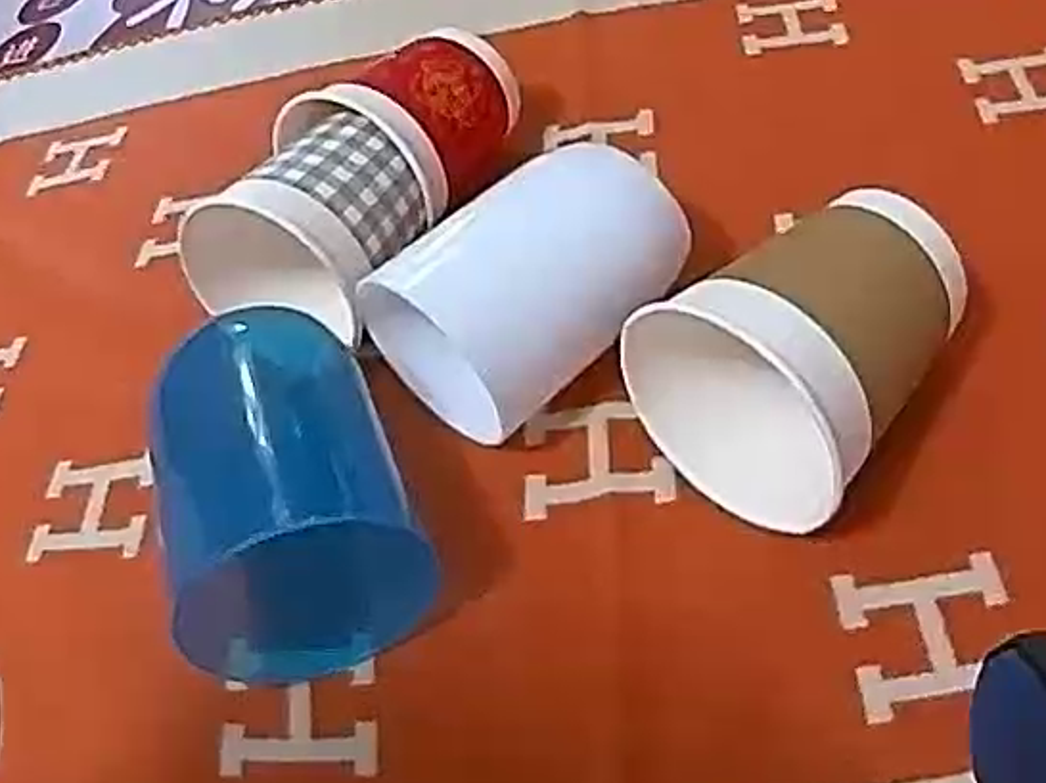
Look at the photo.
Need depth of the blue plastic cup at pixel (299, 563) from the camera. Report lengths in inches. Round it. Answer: 12
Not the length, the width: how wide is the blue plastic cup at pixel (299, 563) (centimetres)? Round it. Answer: 6
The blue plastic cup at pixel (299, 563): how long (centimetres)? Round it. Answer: 11
